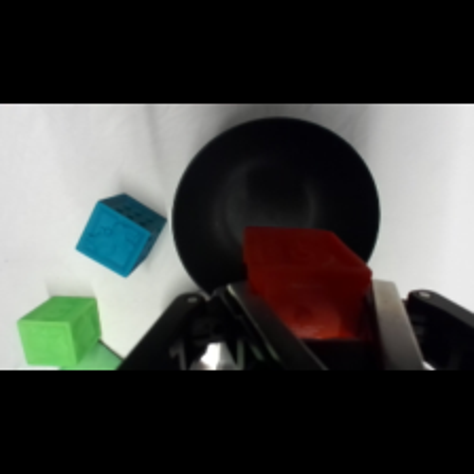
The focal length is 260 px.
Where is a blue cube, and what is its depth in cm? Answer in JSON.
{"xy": [121, 233], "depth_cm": 23.8}
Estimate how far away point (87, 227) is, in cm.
23.7
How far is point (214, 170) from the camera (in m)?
0.24
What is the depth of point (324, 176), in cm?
24.5
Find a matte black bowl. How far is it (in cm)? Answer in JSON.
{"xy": [274, 172], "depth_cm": 26.2}
